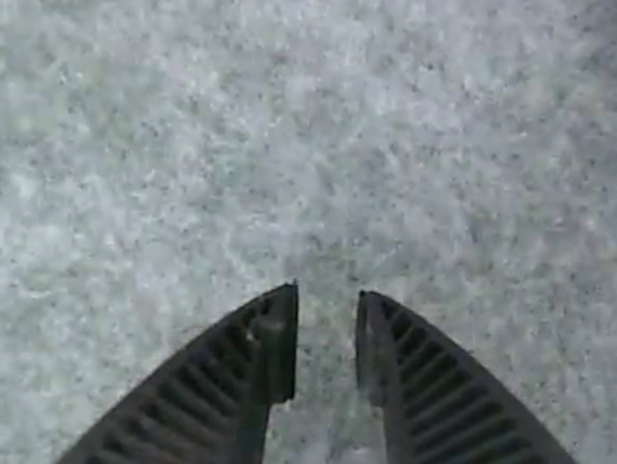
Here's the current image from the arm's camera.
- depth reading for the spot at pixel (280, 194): 17.2 cm
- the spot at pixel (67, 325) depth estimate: 16.9 cm
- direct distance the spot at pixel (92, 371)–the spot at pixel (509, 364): 9.5 cm
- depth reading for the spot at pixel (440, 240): 17.2 cm
